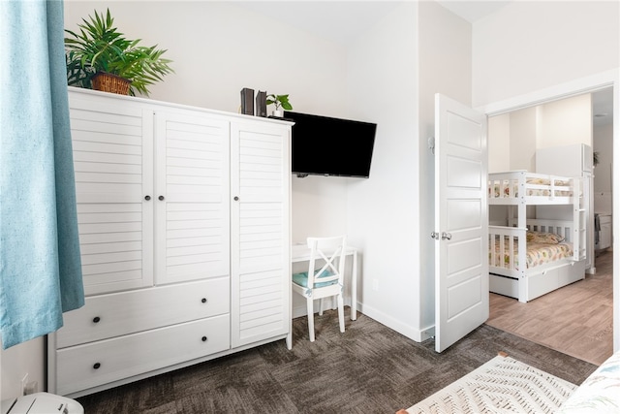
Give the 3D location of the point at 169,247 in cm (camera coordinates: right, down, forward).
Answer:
(-90, 26, 183)

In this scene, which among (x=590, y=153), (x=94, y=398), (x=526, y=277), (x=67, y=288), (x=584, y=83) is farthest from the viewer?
(x=590, y=153)

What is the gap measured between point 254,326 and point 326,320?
36.8 inches

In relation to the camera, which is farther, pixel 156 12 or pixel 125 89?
pixel 156 12

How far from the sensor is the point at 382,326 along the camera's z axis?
2.70 meters

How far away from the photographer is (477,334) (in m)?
2.51

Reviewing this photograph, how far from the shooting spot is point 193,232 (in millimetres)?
1891

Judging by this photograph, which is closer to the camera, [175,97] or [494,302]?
[175,97]

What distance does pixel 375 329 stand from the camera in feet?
8.64

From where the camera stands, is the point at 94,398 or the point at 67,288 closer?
the point at 67,288

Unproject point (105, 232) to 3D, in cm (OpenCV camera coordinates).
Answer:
(-118, 15, 165)

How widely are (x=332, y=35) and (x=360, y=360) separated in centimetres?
308

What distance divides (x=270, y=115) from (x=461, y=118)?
158 cm

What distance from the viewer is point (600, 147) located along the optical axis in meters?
6.24

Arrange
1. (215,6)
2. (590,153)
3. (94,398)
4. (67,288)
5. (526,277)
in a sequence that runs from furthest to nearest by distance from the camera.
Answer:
1. (590,153)
2. (526,277)
3. (215,6)
4. (94,398)
5. (67,288)

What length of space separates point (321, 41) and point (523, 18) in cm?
181

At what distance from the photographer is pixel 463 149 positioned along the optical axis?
7.89ft

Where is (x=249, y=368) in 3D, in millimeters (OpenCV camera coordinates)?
(-427, 1140, 2012)

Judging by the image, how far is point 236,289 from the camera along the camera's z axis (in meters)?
2.04

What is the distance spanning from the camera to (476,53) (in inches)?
109

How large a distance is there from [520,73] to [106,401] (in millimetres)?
3826

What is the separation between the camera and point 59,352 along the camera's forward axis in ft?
5.12

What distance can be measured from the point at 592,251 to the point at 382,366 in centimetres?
459
